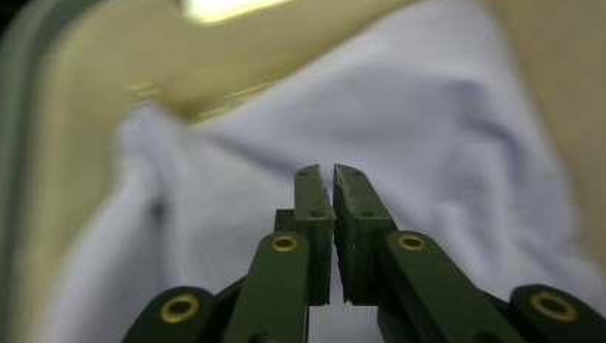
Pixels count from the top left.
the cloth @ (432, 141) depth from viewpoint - 13 centimeters
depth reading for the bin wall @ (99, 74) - 14 centimeters
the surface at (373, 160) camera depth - 14 centimeters
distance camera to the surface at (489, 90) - 12 centimeters
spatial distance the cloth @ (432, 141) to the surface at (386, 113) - 2 centimeters
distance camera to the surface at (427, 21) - 14 centimeters
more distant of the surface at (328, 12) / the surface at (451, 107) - The surface at (328, 12)
